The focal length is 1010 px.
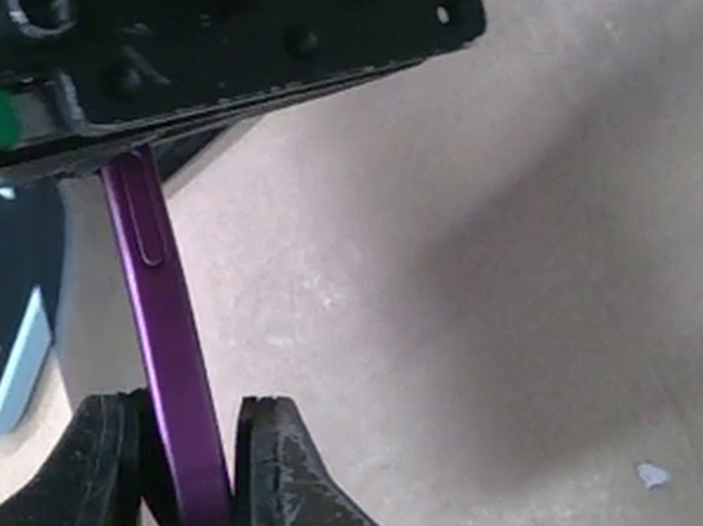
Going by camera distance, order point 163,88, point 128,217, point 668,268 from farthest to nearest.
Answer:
point 668,268 > point 128,217 > point 163,88

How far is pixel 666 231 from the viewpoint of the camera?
0.697ft

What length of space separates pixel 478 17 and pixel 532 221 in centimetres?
11.7

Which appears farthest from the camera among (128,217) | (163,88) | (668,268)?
(668,268)

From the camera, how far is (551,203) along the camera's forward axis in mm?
224

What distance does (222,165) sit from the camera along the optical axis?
269 millimetres

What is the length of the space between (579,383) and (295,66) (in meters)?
0.137

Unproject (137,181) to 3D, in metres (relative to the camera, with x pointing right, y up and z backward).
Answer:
(-0.028, 0.011, -0.131)

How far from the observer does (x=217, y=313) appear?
26.6 cm

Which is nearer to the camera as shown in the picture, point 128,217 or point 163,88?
point 163,88

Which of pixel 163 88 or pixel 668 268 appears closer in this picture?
pixel 163 88

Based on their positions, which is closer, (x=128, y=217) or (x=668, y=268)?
(x=128, y=217)

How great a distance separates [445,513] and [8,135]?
166 millimetres

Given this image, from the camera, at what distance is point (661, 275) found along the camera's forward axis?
0.212 metres

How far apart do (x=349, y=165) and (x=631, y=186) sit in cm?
6.8

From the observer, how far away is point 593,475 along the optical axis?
216 mm

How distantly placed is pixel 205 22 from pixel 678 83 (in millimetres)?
143

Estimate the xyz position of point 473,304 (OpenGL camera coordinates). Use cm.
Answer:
(2.7, -0.9, -23.1)

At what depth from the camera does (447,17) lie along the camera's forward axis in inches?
4.47

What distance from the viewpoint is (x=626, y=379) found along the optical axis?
0.703 ft

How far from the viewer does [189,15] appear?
0.094m

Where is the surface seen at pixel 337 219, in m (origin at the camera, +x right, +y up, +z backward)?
(-0.004, 0.011, -0.251)

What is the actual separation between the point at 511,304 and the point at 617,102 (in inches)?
1.92
